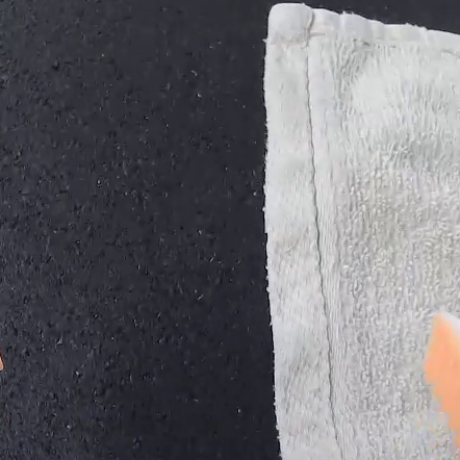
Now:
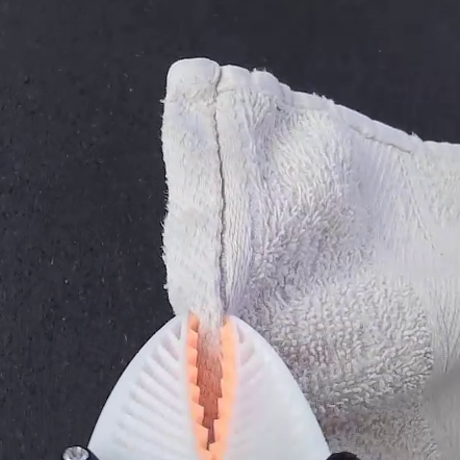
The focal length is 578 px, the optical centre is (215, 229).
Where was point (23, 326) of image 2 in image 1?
[12, 421]
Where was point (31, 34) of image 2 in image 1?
[72, 3]
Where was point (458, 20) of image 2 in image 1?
out of view
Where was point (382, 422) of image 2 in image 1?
out of view
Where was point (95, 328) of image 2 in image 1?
[112, 442]
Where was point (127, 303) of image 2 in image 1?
[163, 414]
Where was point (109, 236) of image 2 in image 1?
[148, 312]
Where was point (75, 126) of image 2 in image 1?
[117, 139]
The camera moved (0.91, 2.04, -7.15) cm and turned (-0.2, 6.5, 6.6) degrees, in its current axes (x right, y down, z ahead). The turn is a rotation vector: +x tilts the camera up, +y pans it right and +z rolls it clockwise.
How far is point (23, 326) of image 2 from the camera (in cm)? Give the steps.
Same point in image 1: (12, 421)
Lens distortion: too large to triangulate
Estimated depth ≈ 19.8 cm
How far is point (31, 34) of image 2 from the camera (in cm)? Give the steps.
Same point in image 1: (72, 3)
Lens distortion: too large to triangulate
Estimated depth ≈ 23.5 cm
